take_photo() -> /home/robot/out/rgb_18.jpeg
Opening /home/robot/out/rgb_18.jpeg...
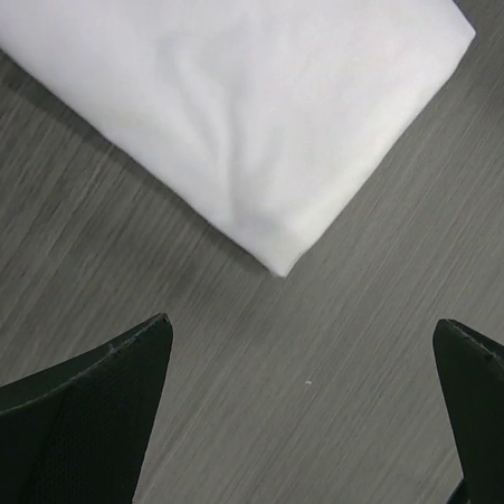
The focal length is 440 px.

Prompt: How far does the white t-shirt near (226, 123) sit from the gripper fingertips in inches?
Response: The fingertips are 3.9 inches from the white t-shirt near (226, 123).

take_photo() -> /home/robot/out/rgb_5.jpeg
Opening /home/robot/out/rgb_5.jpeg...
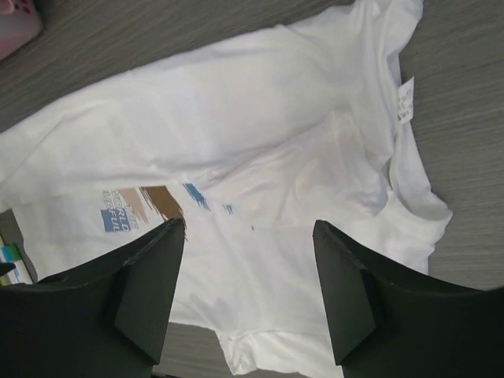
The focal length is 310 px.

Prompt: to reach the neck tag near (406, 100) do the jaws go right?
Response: yes

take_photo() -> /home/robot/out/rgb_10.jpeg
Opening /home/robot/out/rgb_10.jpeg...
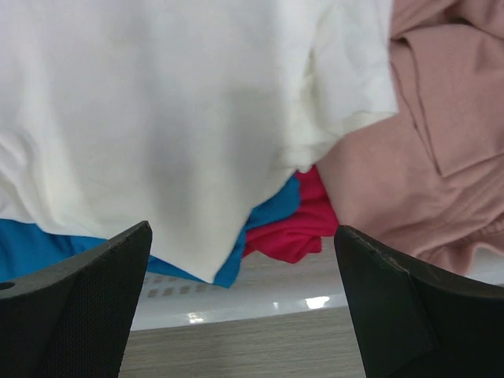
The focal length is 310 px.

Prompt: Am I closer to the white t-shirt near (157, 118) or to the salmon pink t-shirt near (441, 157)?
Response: It's the white t-shirt that's closer.

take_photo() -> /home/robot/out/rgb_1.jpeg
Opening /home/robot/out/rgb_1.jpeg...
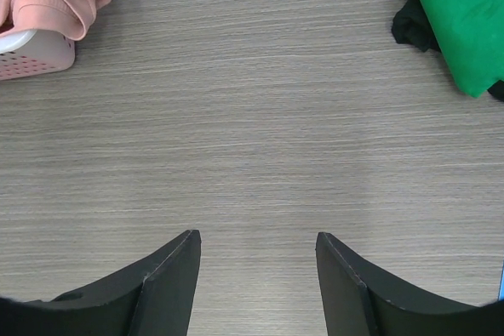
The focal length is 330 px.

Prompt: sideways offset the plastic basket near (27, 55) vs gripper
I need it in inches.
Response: That's 8.9 inches left.

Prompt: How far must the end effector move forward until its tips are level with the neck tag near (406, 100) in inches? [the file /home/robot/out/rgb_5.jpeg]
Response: The neck tag near (406, 100): 4.5 inches.

